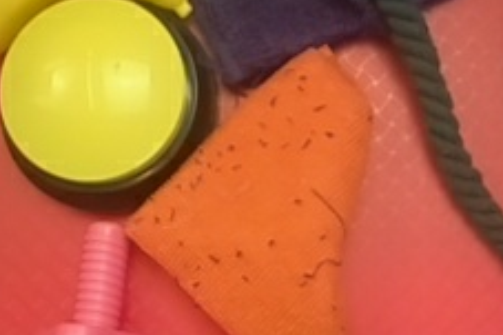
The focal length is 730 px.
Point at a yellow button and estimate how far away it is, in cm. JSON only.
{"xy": [94, 80], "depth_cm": 26.7}
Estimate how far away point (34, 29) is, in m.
0.271
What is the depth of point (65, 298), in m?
0.298
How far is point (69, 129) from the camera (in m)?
0.268
